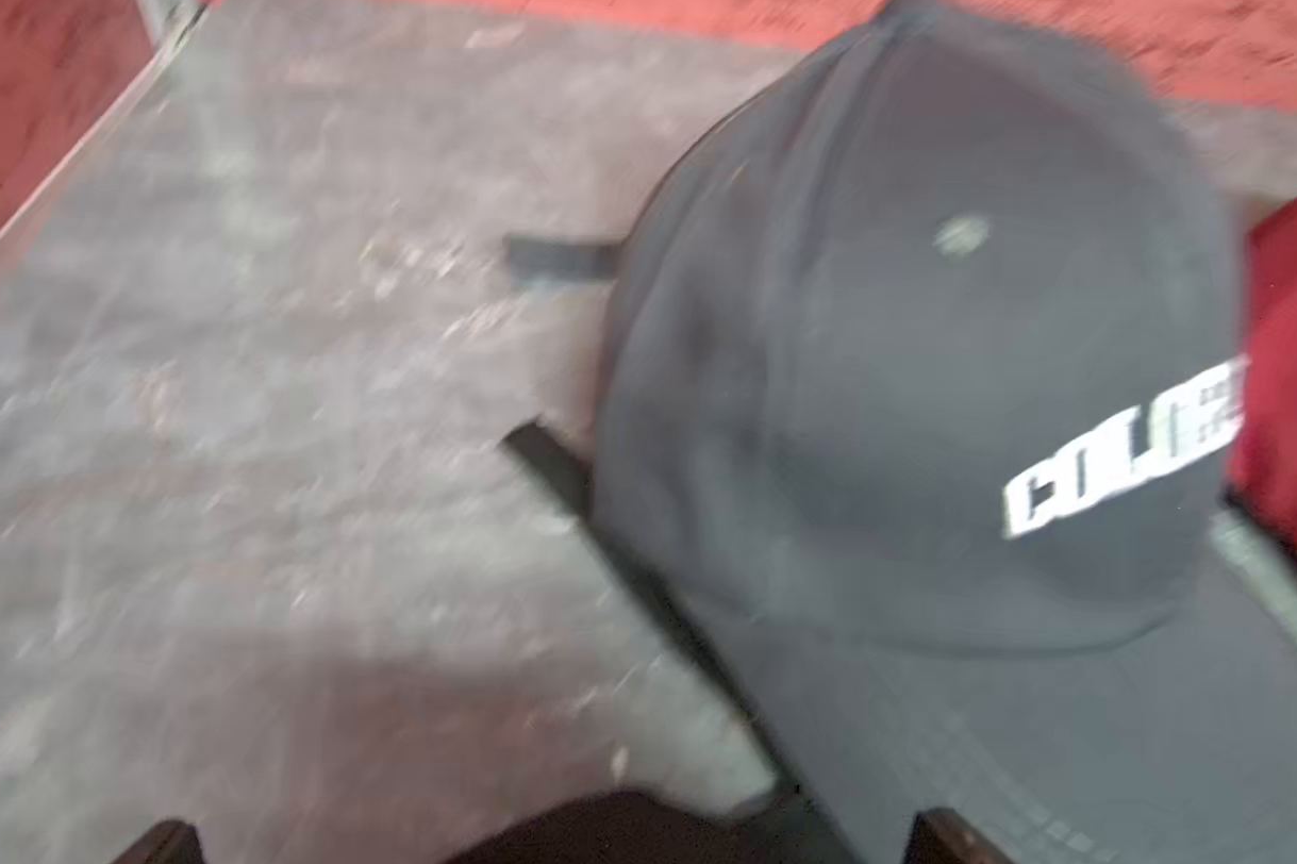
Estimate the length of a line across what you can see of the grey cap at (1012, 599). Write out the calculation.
True size ≈ 12.2 cm
Opposite edges: (792, 772), (1239, 421)
Size in the image = √((1239 − 792)² + (772 − 421)²) = 568 px
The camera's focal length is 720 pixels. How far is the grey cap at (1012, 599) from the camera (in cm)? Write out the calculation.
Depth = focal length × true size / size in the image = 720 × 12.2 / 568 = 15.5 cm
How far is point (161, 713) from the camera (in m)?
0.179
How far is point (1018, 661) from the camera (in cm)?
17.6
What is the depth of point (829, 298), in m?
0.155
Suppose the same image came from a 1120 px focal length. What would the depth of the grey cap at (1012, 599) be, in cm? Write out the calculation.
Depth = focal length × true size / size in the image = 1120 × 12.2 / 568 = 24.1 cm
